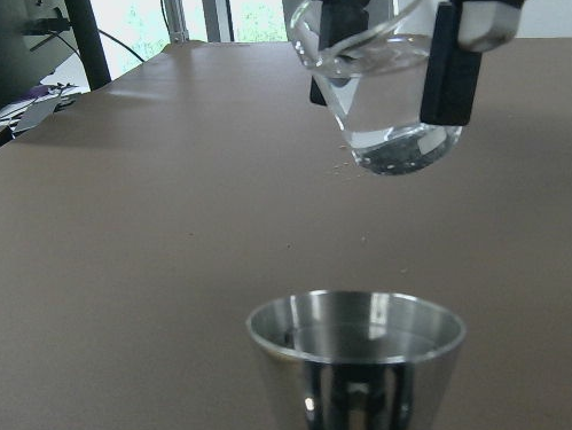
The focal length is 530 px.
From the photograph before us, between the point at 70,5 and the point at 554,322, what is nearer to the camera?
the point at 554,322

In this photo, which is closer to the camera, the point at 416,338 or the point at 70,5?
the point at 416,338

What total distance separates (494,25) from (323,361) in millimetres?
135

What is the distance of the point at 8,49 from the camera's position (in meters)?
0.81

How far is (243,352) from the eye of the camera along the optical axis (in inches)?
14.05

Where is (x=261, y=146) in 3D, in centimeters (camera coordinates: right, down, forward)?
(-3.0, -8.6, 66.7)

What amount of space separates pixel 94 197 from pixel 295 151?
233mm

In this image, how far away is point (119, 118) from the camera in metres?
0.80

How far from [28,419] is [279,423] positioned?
27.1cm

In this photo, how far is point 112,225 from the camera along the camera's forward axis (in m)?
0.52

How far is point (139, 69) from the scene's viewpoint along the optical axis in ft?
3.41

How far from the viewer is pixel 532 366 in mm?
325

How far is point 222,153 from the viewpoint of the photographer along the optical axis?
0.66 metres

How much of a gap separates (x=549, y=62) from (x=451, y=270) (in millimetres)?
651

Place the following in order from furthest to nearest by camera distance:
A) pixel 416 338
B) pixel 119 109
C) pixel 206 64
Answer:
pixel 206 64 → pixel 119 109 → pixel 416 338

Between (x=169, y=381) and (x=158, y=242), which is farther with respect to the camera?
(x=158, y=242)

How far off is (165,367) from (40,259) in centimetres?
19.7

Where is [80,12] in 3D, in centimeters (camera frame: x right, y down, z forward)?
(-34.2, -33.9, 91.0)

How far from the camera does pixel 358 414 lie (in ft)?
0.33

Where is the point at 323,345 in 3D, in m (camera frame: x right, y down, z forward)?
(0.009, 0.031, 0.127)

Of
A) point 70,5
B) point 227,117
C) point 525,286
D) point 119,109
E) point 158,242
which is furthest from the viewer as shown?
point 70,5

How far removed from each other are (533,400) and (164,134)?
0.57 m

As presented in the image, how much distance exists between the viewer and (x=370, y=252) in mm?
447
